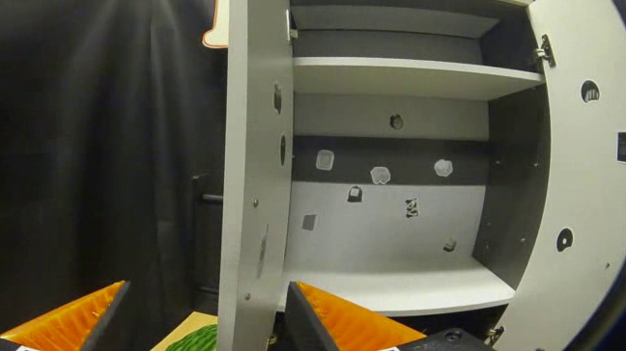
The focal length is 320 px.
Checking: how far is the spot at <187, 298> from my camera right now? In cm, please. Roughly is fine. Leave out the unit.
86
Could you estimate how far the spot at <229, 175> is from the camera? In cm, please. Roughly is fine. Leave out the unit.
22
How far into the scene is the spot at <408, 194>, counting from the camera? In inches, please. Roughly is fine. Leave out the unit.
29
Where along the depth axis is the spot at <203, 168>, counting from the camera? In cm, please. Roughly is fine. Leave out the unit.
79
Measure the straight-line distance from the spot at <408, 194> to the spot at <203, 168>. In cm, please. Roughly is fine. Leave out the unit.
53
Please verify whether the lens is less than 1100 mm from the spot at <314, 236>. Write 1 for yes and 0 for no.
1
